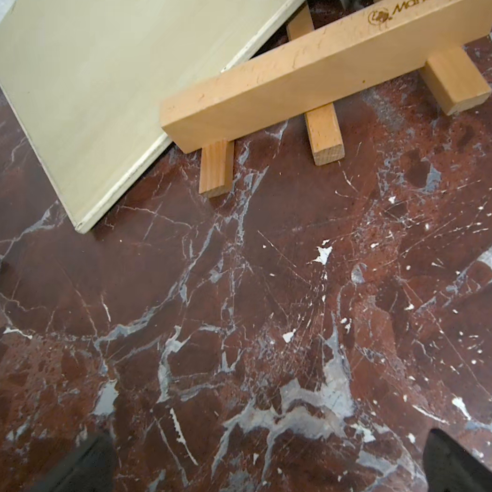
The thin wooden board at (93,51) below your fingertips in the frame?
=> No
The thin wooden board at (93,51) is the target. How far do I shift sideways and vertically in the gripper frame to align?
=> Left 15.1 centimetres, then up 12.0 centimetres
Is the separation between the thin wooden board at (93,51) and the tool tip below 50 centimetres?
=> Yes
